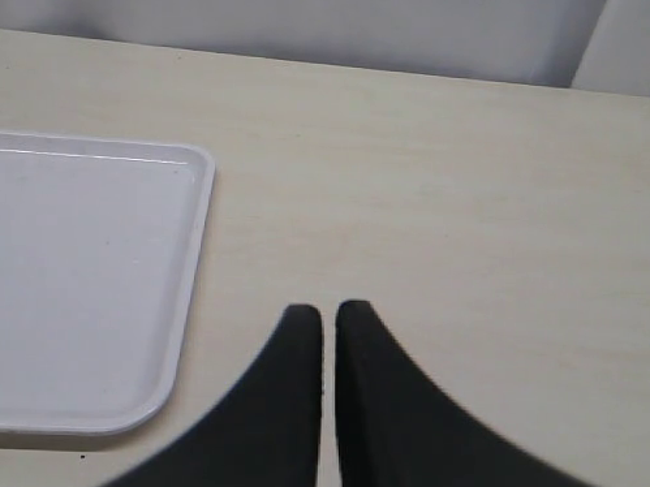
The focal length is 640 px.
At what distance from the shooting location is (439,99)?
2.145ft

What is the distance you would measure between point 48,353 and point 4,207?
141 mm

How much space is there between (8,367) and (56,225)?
0.390ft

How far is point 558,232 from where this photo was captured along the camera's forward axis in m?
0.49

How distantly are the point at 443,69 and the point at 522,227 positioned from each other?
0.27 meters

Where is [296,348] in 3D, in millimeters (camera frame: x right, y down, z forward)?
(-4, 16, 97)

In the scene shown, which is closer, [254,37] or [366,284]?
[366,284]

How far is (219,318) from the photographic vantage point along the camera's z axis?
0.38 meters

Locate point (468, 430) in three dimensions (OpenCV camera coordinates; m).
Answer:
(0.016, 0.021, 0.075)

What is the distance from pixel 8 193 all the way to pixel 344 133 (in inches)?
11.00

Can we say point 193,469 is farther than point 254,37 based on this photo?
No

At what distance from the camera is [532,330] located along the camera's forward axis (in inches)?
15.95

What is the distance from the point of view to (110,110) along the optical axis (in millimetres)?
560

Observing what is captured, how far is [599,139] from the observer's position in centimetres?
62.1

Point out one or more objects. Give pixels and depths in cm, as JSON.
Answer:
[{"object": "tray", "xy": [33, 278], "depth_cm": 39.5}]

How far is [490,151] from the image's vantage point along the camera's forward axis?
22.76 inches

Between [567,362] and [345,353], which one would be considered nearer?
[345,353]

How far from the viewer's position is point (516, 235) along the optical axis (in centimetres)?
48.1
